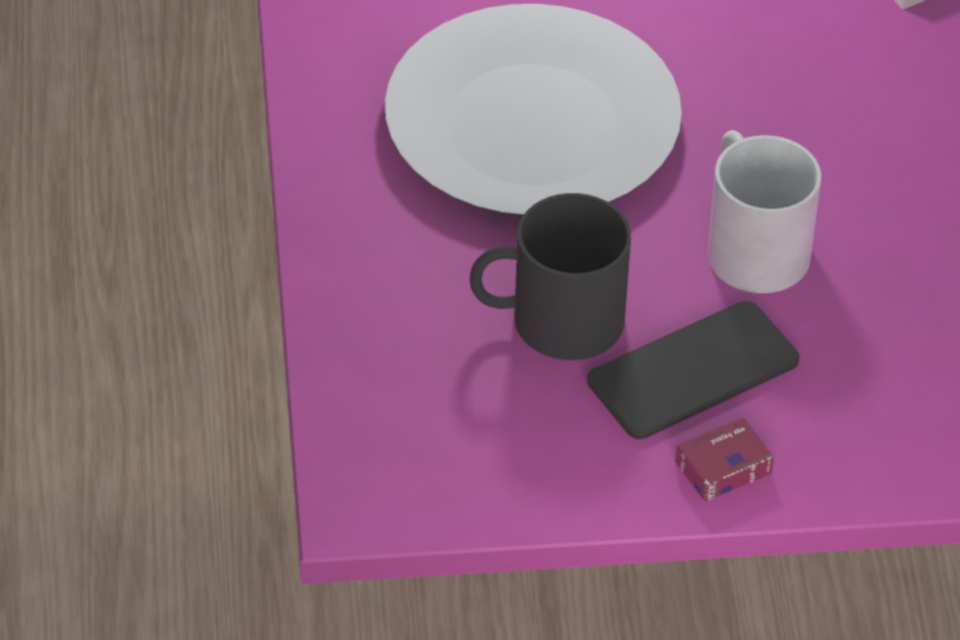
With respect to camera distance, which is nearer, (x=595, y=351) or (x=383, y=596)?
(x=595, y=351)

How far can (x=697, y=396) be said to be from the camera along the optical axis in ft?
9.21

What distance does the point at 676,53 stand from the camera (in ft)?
10.07

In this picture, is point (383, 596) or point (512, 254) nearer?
point (512, 254)

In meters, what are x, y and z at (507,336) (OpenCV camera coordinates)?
(0.022, 0.013, 2.855)

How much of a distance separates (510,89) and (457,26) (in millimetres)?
74

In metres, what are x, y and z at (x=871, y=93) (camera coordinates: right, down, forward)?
(0.330, -0.191, 3.043)

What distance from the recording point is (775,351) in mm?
2840

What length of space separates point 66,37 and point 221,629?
86.5 centimetres

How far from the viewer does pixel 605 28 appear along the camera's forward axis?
305.7cm

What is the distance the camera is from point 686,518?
2.74 m

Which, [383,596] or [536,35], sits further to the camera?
[383,596]

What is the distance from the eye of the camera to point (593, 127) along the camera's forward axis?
300.5 cm

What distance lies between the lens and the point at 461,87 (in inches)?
119.37

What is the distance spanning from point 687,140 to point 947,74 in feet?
0.78

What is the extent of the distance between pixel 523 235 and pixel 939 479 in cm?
37.3

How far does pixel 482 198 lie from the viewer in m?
2.93
